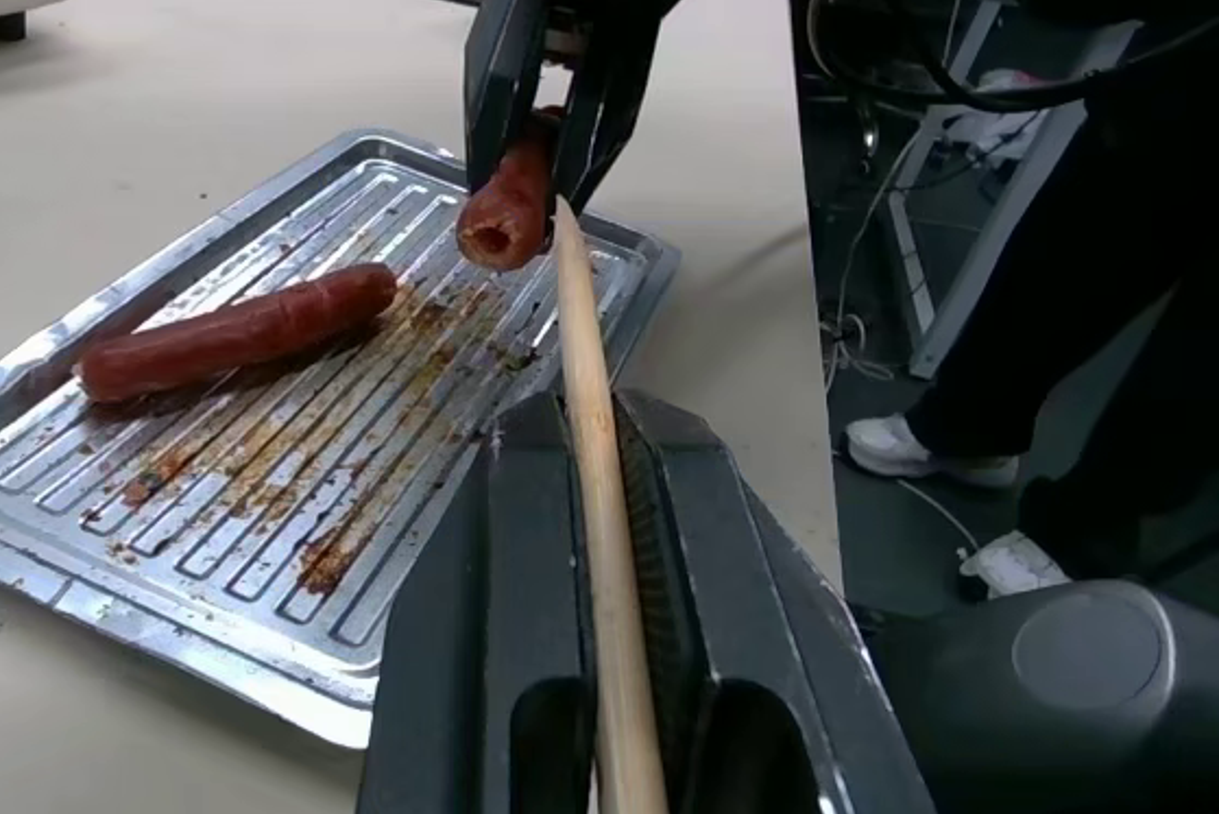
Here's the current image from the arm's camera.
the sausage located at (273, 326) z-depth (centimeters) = 22.5
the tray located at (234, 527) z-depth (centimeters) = 18.6
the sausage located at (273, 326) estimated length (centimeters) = 8.6
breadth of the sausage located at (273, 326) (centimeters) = 1.6
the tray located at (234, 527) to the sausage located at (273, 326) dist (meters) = 0.060
